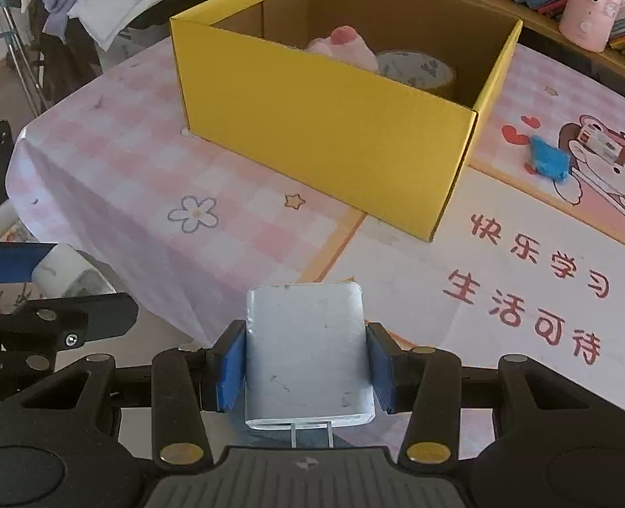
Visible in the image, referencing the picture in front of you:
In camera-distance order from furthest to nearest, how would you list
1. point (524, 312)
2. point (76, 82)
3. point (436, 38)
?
point (76, 82) → point (436, 38) → point (524, 312)

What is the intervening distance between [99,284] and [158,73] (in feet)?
1.189

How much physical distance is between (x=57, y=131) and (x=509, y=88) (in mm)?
537

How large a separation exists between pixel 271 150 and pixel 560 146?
319 millimetres

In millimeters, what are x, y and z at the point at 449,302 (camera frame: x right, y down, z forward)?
(94, 34, 279)

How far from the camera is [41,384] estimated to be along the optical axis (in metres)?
0.070

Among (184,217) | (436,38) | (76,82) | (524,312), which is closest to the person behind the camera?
(524,312)

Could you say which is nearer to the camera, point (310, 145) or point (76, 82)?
point (310, 145)

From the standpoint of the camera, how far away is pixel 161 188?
32.8 centimetres

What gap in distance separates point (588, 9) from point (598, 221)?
381 mm

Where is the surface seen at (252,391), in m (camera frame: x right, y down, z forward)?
(-0.018, 0.042, 0.121)

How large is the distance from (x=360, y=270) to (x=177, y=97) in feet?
0.908

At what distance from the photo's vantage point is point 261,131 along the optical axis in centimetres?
31.7

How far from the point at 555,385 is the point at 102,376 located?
96 millimetres

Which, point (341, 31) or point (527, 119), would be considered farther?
point (527, 119)

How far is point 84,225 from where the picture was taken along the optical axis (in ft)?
1.285

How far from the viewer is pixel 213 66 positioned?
0.291 meters

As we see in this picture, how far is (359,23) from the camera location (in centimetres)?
41.6

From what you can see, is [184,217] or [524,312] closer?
[524,312]

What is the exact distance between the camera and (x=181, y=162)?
0.347 m

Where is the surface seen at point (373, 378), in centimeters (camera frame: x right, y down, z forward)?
(1.8, 3.7, 12.0)

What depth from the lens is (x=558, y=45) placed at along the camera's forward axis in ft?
1.868

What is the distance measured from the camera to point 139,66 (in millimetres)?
448
